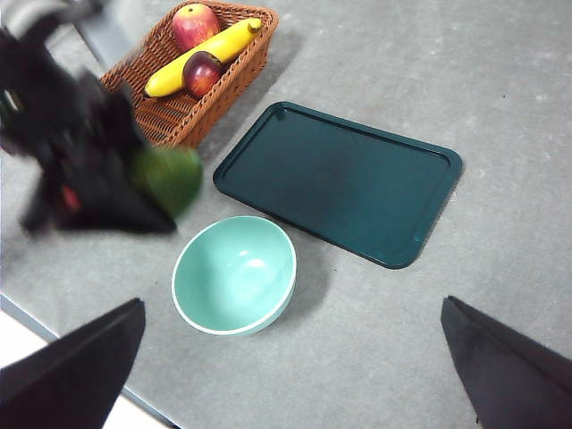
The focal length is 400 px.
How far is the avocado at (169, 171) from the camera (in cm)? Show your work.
Real size ≈ 5.3 cm
Endpoints: (146, 149), (197, 197)
Size in the image = √((197 - 146)² + (197 - 149)²) = 70 px
Depth = focal length × real size / size in the image = 400 × 5.3 / 70 = 30.3 cm
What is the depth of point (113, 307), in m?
0.442
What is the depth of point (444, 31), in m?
0.581
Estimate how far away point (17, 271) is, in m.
0.494
